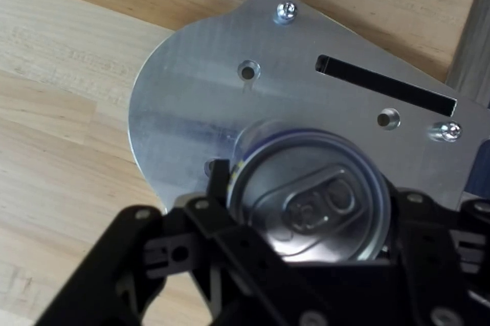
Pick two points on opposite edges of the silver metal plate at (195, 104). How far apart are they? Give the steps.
Real size ≈ 23.0 cm
Opposite edges: (131, 97), (474, 102)
Size in pixels = √((474 − 131)² + (102 − 97)²) = 343 px
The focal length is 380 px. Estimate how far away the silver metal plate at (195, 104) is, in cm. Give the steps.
Distance from the camera = focal length × real size / size in pixels = 380 × 23.0 / 343 = 25.5 cm
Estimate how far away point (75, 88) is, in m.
0.267
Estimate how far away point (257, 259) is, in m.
0.091
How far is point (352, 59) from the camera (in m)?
0.250
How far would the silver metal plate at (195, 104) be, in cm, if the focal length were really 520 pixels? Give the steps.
Distance from the camera = focal length × real size / size in pixels = 520 × 23.0 / 343 = 34.9 cm
